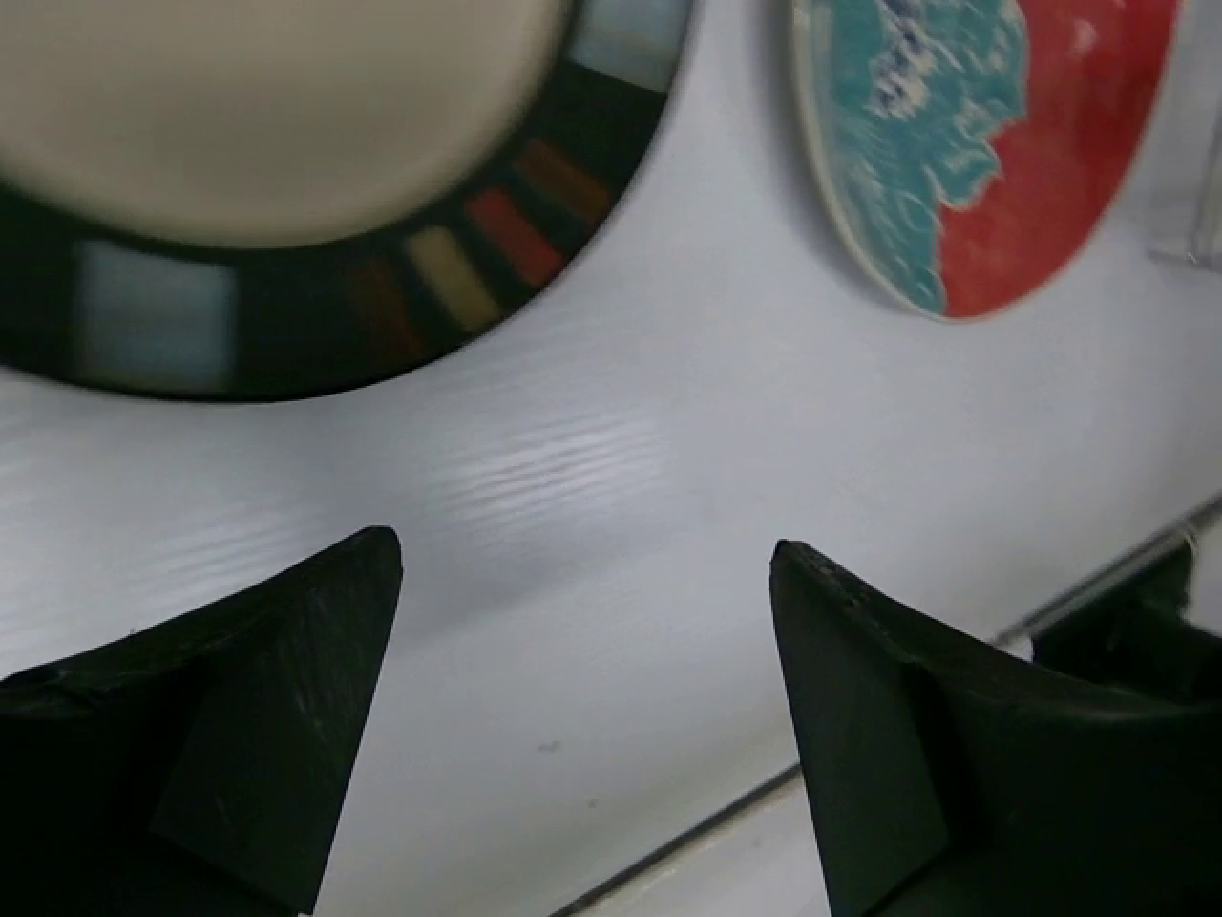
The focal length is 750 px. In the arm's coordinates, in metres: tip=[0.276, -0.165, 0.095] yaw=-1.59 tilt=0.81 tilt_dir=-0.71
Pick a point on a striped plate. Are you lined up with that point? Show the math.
Striped plate: at (289, 172)
Going straight down, the gripper lands at: (433, 454)
Error right in the picture ≈ -0.033 m
Error up in the picture ≈ 0.073 m
Picture right, in the arm's axes = (cos(yaw), sin(yaw)) = (cos(-1.59), sin(-1.59)) = (-0.019, -1.000)
Picture up, in the arm's axes = (-sin(yaw), cos(yaw)) = (1.000, -0.019)
Move = error right · picture right + error up · picture up = -0.033 · (-0.019, -1.000) + 0.073 · (1.000, -0.019) = (0.074, 0.032) m
Goal = tip + move = (0.276, -0.165) + (0.074, 0.032) = (0.350, -0.133) m
Length of the move = √(0.074² + 0.032²) = 0.081 m
Lined up (within 0.02 m)? 0.081 ≥ 0.02, so no
